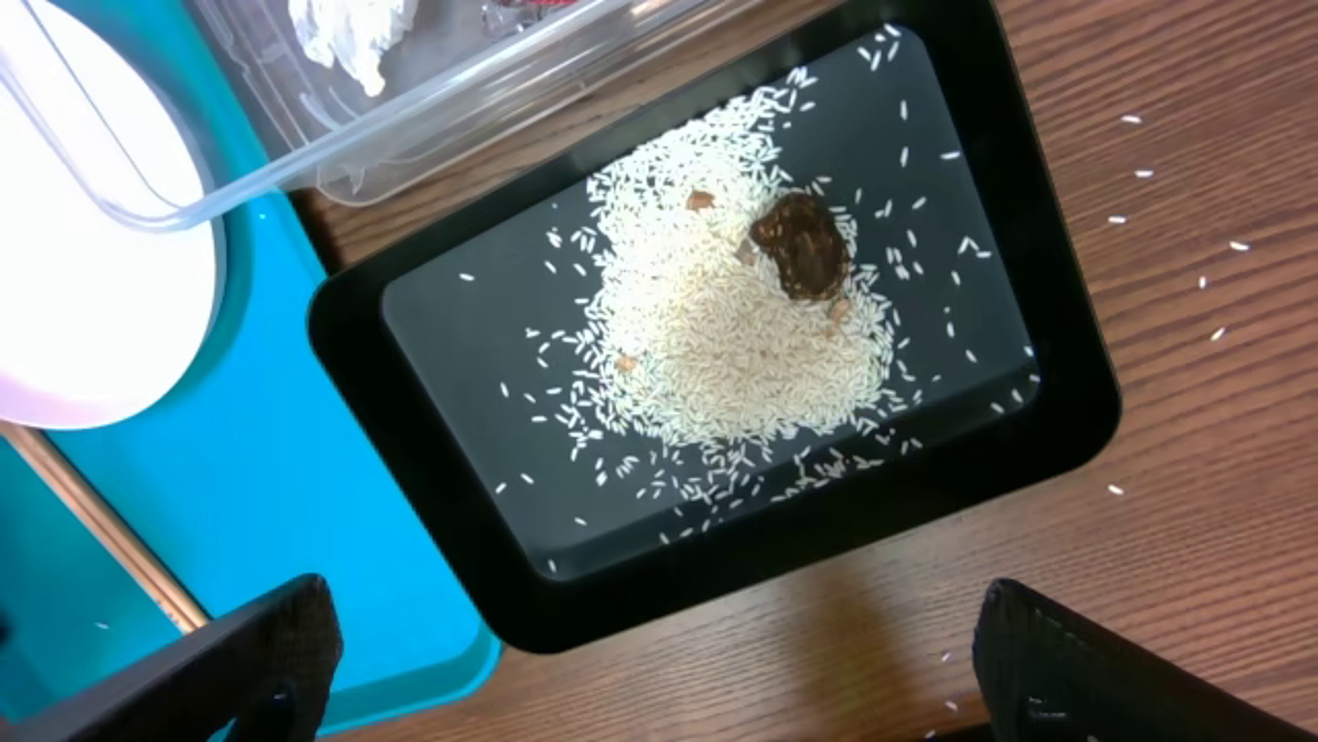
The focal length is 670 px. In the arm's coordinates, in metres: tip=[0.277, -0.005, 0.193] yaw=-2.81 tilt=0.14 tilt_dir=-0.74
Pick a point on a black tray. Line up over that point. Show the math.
Black tray: at (419, 341)
Spot straight below the gripper: (687, 310)
Gap right in the picture: about -0.119 m
Gap up in the picture: about -0.017 m
Picture right, in the arm's axes = (cos(yaw), sin(yaw)) = (cos(-2.81), sin(-2.81)) = (-0.946, -0.326)
Picture up, in the arm's axes = (-sin(yaw), cos(yaw)) = (0.326, -0.946)
Move = gap right * picture right + gap up * picture up = -0.119 * (-0.946, -0.326) + (-0.017) * (0.326, -0.946) = (0.107, 0.055) m
Target = tip + move = (0.277, -0.005) + (0.107, 0.055) = (0.384, 0.050) m
Distance to move = sqrt(0.107^2 + 0.055^2) = 0.120 m
Lined up already (within 0.02 m)? 0.120 >= 0.02, so no
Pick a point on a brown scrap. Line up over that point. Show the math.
Brown scrap: at (798, 238)
Spot straight below the gripper: (687, 310)
Gap right in the picture: about 0.042 m
Gap up in the picture: about 0.032 m
Picture right, in the arm's axes = (cos(yaw), sin(yaw)) = (cos(-2.81), sin(-2.81)) = (-0.946, -0.326)
Picture up, in the arm's axes = (-sin(yaw), cos(yaw)) = (0.326, -0.946)
Move = gap right * picture right + gap up * picture up = 0.042 * (-0.946, -0.326) + 0.032 * (0.326, -0.946) = (-0.029, -0.044) m
Target = tip + move = (0.277, -0.005) + (-0.029, -0.044) = (0.248, -0.049) m
Distance to move = sqrt((-0.029)^2 + (-0.044)^2) = 0.053 m
Lined up already (within 0.02 m)? 0.053 >= 0.02, so no
